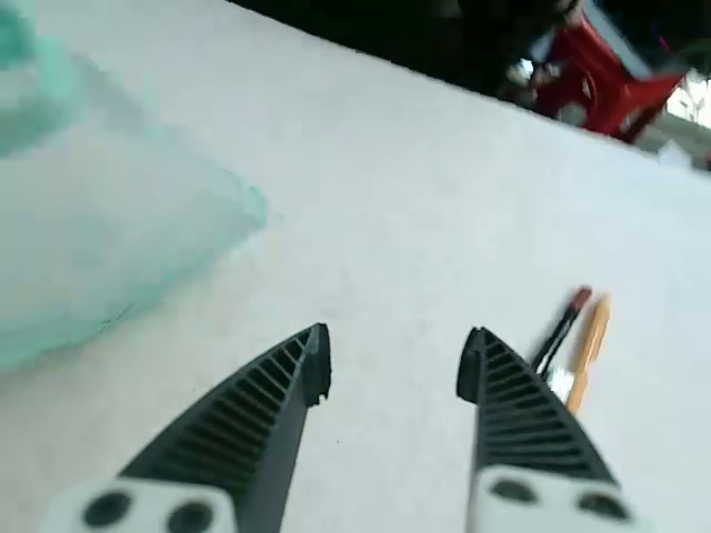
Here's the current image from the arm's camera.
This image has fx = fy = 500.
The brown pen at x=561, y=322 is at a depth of 34.4 cm.
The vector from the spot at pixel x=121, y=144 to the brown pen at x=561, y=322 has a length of 33.1 cm.
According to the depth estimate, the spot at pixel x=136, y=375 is 29.0 cm from the camera.
